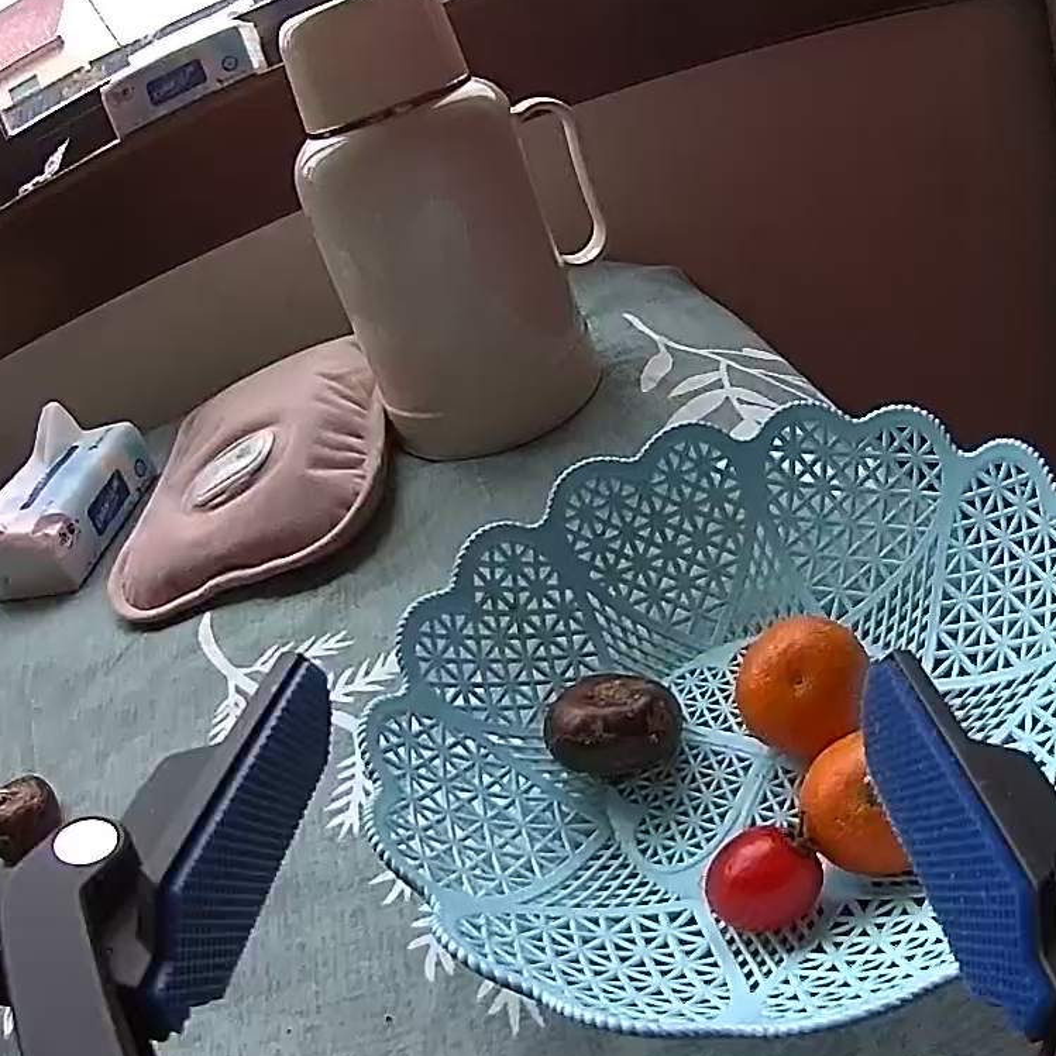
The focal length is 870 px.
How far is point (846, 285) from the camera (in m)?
0.775
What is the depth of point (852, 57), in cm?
68.6
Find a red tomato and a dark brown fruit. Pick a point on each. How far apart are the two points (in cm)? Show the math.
Red tomato: pixel (766, 883), depth: about 18.6 cm
Dark brown fruit: pixel (609, 723), depth: about 23.8 cm
Offset in the image plane: about 4.5 cm
Depth offset = 23.8 - 18.6 = 5.2 cm
Total distance = sqrt(offset in the image plane^2 + depth offset^2) = sqrt(4.5^2 + 5.2^2) = 6.9 cm
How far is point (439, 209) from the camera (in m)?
0.401
